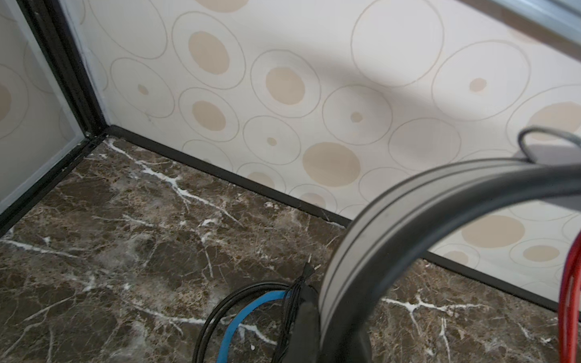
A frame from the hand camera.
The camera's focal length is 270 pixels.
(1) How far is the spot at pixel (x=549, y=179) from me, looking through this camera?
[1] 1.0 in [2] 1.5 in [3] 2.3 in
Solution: [3] 2.3 in
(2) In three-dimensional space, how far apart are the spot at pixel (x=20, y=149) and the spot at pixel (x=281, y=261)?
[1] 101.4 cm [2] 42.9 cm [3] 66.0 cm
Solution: [2] 42.9 cm
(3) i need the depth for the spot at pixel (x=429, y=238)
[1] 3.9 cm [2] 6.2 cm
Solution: [2] 6.2 cm
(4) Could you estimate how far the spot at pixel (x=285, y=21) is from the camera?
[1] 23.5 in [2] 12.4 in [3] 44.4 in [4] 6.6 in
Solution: [2] 12.4 in
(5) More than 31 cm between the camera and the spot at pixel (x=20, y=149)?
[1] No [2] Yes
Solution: [2] Yes
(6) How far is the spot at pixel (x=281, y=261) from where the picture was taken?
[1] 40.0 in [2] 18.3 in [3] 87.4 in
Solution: [2] 18.3 in
